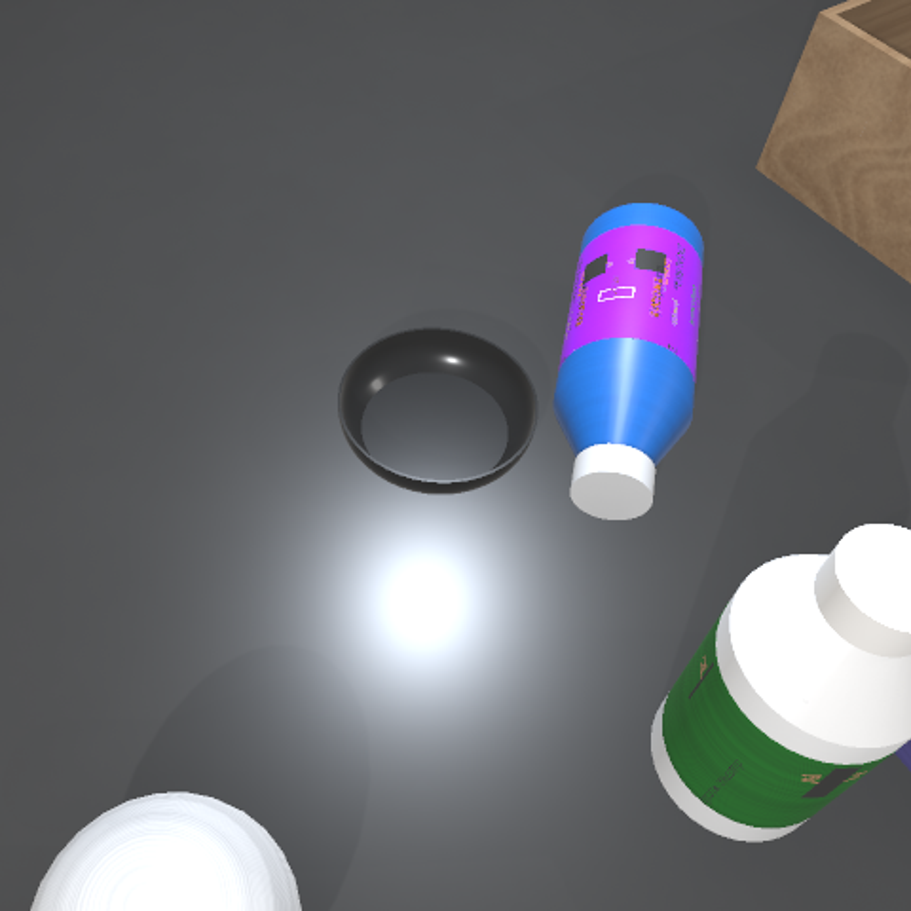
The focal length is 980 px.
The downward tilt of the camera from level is 53 degrees.
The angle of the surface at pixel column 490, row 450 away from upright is 89 degrees.
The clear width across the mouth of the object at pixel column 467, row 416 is 0.08 metres.
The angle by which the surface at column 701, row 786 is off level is 90 degrees.
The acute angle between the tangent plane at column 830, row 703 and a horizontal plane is 57 degrees.
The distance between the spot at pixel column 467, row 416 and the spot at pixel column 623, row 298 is 0.08 metres.
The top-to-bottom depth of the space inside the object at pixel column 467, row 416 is 0.02 metres.
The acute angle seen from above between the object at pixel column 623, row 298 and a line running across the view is 79 degrees.
